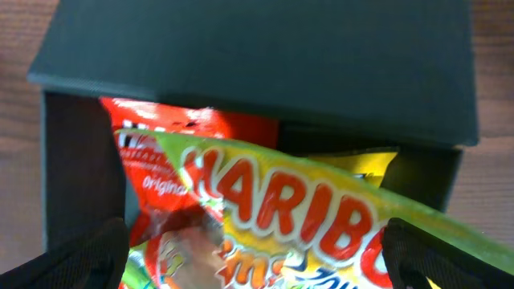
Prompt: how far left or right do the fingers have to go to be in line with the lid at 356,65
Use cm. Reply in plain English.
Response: The lateral offset of the lid at 356,65 from the gripper fingertips is 4.7 cm to the right.

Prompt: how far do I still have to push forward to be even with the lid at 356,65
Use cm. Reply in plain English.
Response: The along-axis distance from the fingertips to the lid at 356,65 works out to 5.2 cm.

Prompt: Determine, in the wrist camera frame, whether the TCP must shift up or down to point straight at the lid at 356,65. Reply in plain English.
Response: In the wrist camera frame, the gripper points at the lid at 356,65 by going up.

